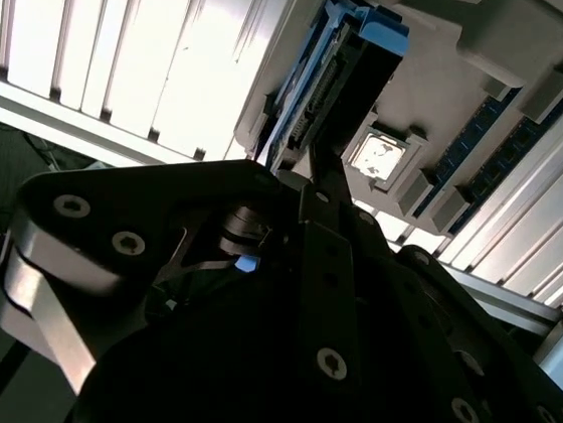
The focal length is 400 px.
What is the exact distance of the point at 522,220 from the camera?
13.98 inches

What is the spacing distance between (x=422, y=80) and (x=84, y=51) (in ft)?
0.819

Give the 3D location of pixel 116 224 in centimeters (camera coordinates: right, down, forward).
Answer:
(-3.2, 0.2, 7.7)

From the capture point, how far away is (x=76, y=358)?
0.228 feet

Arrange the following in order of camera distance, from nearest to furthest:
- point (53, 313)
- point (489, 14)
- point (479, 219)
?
point (53, 313) → point (489, 14) → point (479, 219)

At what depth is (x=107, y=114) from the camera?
318 mm

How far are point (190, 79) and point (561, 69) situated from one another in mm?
272

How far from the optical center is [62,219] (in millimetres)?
73

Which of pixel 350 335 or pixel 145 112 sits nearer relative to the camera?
pixel 350 335

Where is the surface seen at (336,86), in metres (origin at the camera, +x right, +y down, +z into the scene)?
(0.020, -0.046, 0.145)

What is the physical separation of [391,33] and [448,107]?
196 millimetres

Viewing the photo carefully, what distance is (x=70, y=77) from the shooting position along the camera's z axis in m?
0.300

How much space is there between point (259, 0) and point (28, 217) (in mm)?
247

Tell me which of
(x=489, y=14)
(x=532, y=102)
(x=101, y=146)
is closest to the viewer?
(x=489, y=14)

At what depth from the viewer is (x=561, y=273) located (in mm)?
387

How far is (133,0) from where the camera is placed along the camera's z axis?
0.270 metres

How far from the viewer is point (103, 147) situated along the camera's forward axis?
0.330m

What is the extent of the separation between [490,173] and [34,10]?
0.358 meters

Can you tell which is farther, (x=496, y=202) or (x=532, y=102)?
(x=496, y=202)

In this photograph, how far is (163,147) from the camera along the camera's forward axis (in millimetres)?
330

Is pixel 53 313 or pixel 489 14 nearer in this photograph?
pixel 53 313

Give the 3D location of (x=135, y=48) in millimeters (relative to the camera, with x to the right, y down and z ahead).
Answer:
(-107, -119, 288)

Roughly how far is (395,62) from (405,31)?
12 millimetres
